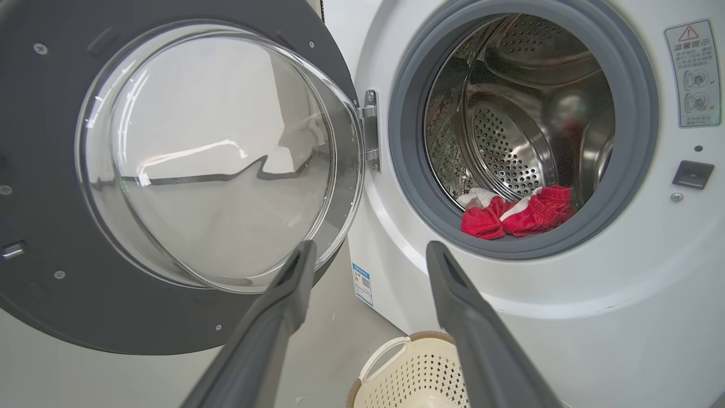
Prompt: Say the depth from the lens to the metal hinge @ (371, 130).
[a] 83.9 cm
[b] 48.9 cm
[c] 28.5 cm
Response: b

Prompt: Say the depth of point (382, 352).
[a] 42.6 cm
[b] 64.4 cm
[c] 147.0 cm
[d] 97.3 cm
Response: a

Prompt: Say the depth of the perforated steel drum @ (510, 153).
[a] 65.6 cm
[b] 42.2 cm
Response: a

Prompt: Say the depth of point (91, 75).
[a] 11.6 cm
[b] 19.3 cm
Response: b

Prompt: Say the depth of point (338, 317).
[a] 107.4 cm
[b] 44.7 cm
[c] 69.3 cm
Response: c

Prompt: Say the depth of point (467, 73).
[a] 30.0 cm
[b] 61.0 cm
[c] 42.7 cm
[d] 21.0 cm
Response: b

